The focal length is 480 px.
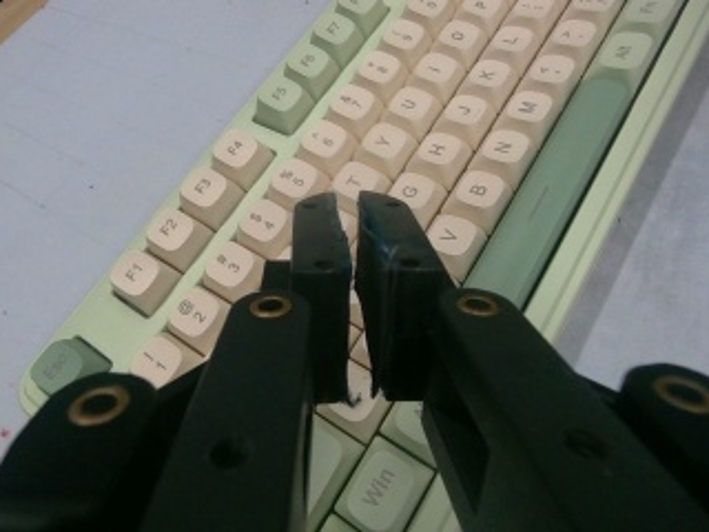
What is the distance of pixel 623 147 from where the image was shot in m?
0.164

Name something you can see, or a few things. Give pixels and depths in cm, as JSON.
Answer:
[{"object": "keyboard", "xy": [428, 123], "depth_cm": 17.6}]

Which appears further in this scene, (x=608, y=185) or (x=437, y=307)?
(x=608, y=185)

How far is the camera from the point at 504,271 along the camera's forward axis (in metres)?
0.145

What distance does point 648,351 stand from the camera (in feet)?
0.505

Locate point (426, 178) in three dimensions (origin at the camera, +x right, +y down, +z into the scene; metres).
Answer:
(0.023, -0.029, 0.161)

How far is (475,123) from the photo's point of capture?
16.9 cm

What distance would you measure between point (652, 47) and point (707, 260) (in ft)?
0.249

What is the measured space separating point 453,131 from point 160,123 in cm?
15.8

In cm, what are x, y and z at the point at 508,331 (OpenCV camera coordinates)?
(2.3, 1.0, 7.4)

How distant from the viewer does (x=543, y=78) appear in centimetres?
17.3

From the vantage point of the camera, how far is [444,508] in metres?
0.124

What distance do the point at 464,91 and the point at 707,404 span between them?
0.465 ft

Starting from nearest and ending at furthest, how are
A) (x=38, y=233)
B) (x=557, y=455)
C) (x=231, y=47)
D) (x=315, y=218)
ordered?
(x=557, y=455) → (x=315, y=218) → (x=38, y=233) → (x=231, y=47)

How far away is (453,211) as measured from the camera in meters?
0.159

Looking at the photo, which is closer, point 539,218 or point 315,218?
point 315,218

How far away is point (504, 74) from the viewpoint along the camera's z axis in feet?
0.579

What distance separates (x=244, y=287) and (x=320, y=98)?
8.4cm
